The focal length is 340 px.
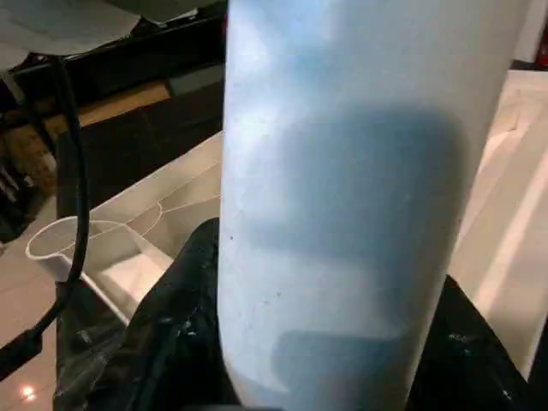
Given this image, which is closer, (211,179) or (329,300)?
(329,300)

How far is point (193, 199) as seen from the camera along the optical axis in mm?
347

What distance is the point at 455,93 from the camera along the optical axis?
1.78 inches

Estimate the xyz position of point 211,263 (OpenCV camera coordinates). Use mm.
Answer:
(-14, 13, 79)

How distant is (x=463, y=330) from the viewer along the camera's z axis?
66 mm

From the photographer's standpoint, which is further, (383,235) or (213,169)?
(213,169)

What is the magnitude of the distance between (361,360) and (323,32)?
0.053 m

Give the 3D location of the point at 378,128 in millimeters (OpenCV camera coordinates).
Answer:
(14, -11, 46)

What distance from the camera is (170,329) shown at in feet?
0.207

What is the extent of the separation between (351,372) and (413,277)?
0.021 metres

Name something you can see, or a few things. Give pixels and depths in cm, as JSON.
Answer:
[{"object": "tube", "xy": [342, 213], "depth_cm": 5.0}]

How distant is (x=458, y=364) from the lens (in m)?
0.064

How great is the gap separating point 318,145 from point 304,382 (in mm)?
43

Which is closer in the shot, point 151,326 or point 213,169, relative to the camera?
point 151,326

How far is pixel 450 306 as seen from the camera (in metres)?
0.071

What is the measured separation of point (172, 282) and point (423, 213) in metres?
0.051

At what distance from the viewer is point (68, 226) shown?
0.303m

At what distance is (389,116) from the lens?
45 millimetres
